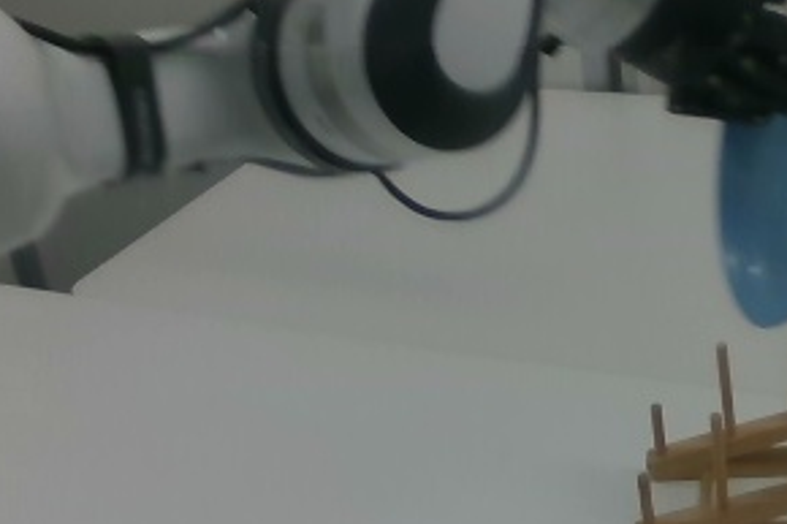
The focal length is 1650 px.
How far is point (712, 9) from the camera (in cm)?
82.2
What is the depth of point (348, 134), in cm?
75.4
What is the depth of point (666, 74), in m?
0.850
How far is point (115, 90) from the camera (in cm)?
73.8
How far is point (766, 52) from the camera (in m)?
0.866
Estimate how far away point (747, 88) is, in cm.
89.1
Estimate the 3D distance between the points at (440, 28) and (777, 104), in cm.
27.0
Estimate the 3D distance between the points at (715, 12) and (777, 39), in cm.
4.8
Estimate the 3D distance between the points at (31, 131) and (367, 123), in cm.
17.3
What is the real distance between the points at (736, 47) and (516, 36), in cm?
18.0
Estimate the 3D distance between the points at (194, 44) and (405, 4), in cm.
12.8
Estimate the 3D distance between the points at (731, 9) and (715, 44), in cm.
1.9
